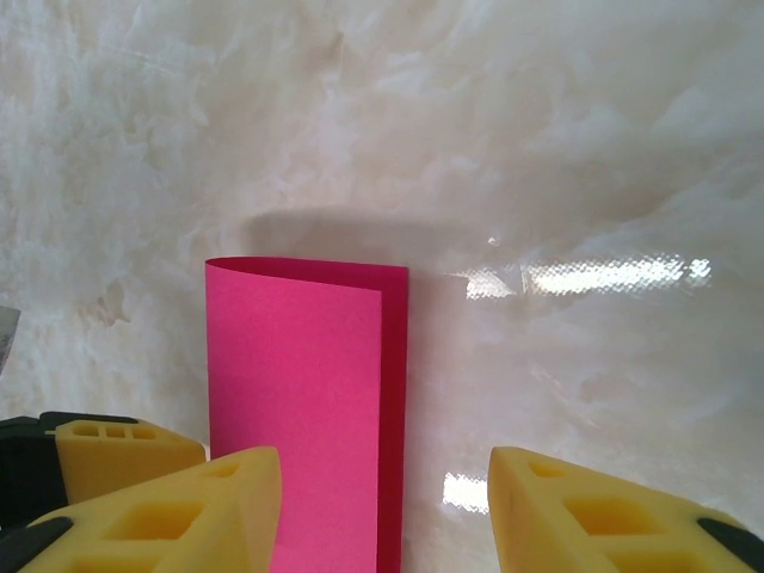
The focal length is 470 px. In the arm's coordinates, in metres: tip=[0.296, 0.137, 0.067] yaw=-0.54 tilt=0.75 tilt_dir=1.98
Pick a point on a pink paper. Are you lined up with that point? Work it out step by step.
Pink paper: at (306, 334)
Going straight down, the gripper lands at: (503, 402)
Error right in the image: about -0.064 m
Error up in the image: about 0.018 m
Image right, in the arm's axes = (cos(yaw), sin(yaw)) = (cos(-0.54), sin(-0.54)) = (0.858, -0.514)
Image up, in the arm's axes = (-sin(yaw), cos(yaw)) = (0.514, 0.858)
Move = error right * image right + error up * image up = -0.064 * (0.858, -0.514) + 0.018 * (0.514, 0.858) = (-0.046, 0.048) m
Target = tip + move = (0.296, 0.137) + (-0.046, 0.048) = (0.250, 0.185) m
Length of the move = sqrt((-0.046)^2 + 0.048^2) = 0.066 m
Lined up (within 0.02 m)? 0.066 >= 0.02, so no
